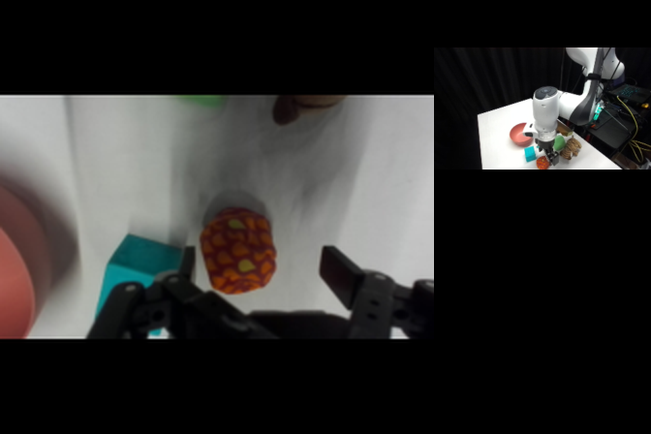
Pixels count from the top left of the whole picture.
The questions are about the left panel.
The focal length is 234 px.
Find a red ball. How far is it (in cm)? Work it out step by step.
Location: (239, 251)
Endpoints: (205, 257), (271, 242)
Size in the image = √((271 - 205)² + (257 - 242)²) = 68 px
Real size ≈ 5.2 cm
Depth = focal length · real size / size in the image = 234 · 5.2 / 68 = 17.9 cm
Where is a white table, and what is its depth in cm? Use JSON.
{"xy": [136, 165], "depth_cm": 19.5}
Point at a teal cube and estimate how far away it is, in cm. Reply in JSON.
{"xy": [142, 262], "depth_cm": 18.4}
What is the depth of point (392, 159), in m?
0.20
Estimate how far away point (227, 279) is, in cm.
17.9
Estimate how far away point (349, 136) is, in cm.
19.2
